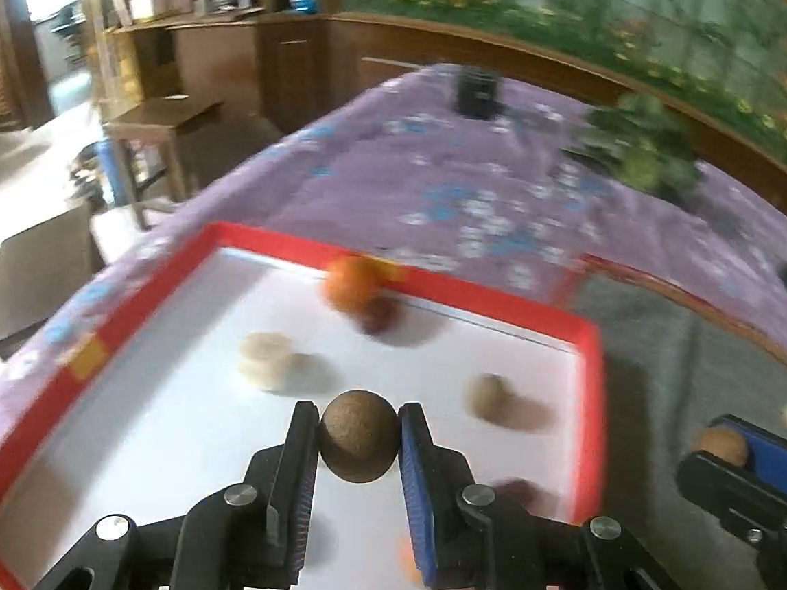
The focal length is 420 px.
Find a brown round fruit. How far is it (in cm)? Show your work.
Location: (359, 433)
Endpoints: (359, 390), (359, 483)
Apparent size = 483 - 390 = 93 px
Actual size: about 2.6 cm
Depth = focal length * actual size / apparent size = 420 * 2.6 / 93 = 11.7 cm
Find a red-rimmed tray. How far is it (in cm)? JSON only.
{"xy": [591, 411], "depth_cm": 18.4}
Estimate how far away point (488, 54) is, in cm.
110.6
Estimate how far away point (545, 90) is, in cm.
61.8
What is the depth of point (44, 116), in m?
2.526
